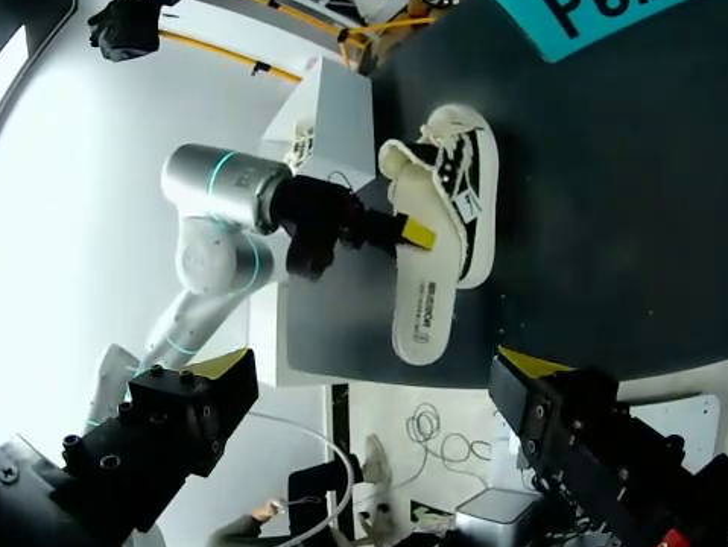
Pixel (x=145, y=284) has a depth from the camera of 131 centimeters.
Looking at pixel (x=531, y=453) and pixel (x=432, y=471), the camera sits closer to pixel (x=531, y=453).
Pixel (x=145, y=284) and pixel (x=531, y=453) are 167 centimeters apart.
From the look of it, pixel (x=382, y=509) is 149 centimeters from the camera.
